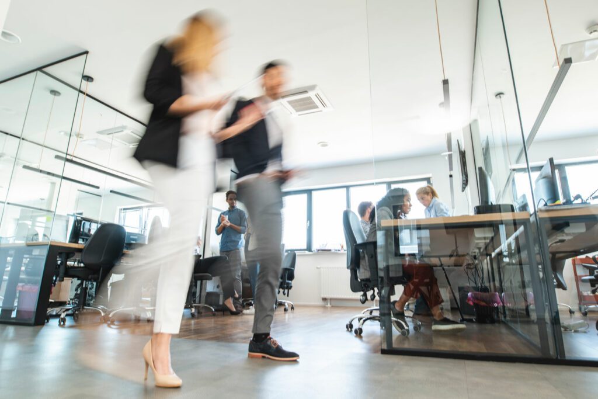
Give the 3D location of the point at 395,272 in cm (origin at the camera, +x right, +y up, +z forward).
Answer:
(53, -40, 194)

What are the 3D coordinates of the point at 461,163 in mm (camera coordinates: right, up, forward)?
(1290, 282, 2787)

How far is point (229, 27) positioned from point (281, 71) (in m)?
1.96

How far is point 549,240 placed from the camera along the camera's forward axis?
1.62m

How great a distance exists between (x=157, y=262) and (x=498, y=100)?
264 cm

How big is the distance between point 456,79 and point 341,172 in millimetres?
3582

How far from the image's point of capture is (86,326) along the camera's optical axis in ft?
9.13

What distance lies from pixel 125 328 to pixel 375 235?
196cm

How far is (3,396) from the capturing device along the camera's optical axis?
3.04ft

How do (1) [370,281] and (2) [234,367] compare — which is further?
(1) [370,281]

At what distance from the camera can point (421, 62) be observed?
3385 millimetres

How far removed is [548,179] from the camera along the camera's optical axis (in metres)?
1.83

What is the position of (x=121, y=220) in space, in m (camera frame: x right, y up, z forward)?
(-2.65, -0.31, 5.26)

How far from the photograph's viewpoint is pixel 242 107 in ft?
5.24

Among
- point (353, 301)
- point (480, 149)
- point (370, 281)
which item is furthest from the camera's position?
point (353, 301)

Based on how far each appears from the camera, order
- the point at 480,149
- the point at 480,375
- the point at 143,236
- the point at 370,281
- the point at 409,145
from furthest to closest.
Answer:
1. the point at 143,236
2. the point at 480,149
3. the point at 370,281
4. the point at 409,145
5. the point at 480,375

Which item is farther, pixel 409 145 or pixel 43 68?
pixel 43 68

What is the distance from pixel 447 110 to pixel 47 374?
281cm

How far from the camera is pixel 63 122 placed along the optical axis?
3.97 meters

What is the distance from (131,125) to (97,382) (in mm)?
4644

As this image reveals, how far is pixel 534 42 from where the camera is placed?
3.09 meters

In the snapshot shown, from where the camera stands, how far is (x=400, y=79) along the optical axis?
2.57 meters

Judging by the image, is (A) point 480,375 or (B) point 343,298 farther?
(B) point 343,298
